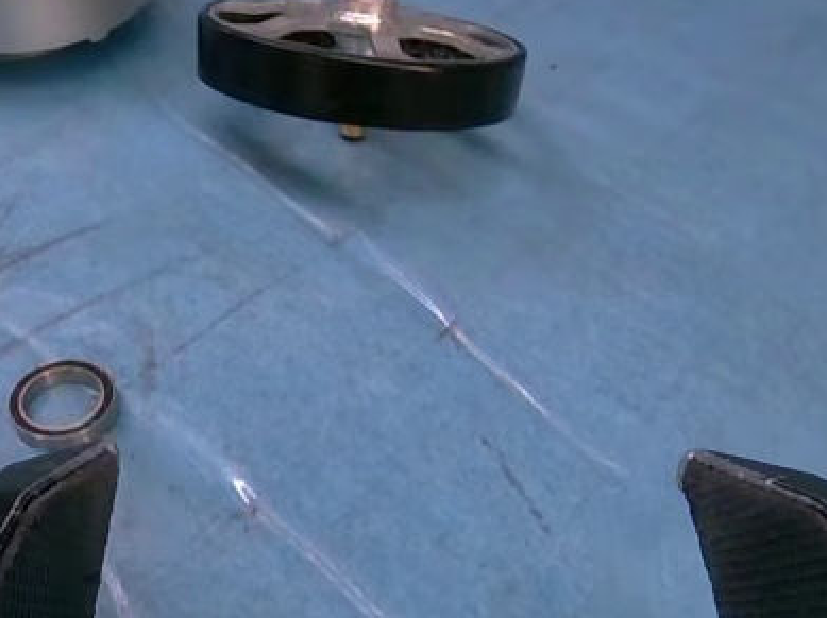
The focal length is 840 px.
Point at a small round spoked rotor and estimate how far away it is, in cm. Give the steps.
Pixel: (356, 60)
Opposite edges: (198, 64), (524, 64)
Span in the image = 524 - 198 = 326 px
True span ≈ 7.9 cm
Depth = focal length * true span / span in the image = 840 * 7.9 / 326 = 20.4 cm
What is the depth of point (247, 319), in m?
0.183
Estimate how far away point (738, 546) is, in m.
0.093
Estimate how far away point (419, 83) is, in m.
0.188
